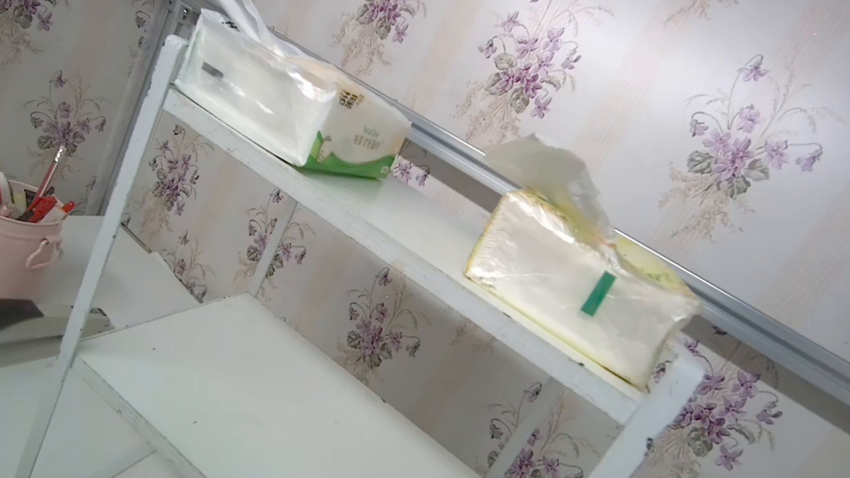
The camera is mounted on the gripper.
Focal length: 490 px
(1) Before I do anything, I need to know how wide the yellow tissue pack located at x=592, y=287 is.
1: 1.0 cm
2: 2.2 cm
3: 4.6 cm
Solution: 3
(2) Distance of the pink pen cup located at x=0, y=257 relative to the yellow tissue pack located at x=592, y=287?
1: 111.5 cm
2: 56.2 cm
Solution: 2
